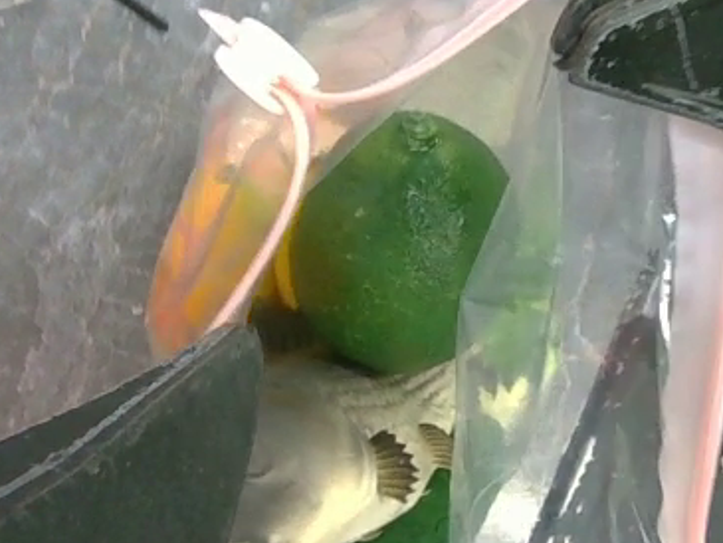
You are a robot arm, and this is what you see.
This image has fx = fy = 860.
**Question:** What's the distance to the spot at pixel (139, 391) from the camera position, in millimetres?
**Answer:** Maybe 116 millimetres.

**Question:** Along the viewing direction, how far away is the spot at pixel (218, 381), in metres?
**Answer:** The depth is 0.134 metres.

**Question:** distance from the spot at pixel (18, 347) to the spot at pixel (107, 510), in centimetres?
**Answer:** Somewhere around 35.7 centimetres.

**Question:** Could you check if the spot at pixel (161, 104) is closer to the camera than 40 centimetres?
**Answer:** no

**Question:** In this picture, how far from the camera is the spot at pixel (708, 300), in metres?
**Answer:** The depth is 0.167 metres.

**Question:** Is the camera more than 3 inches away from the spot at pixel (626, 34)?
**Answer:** yes

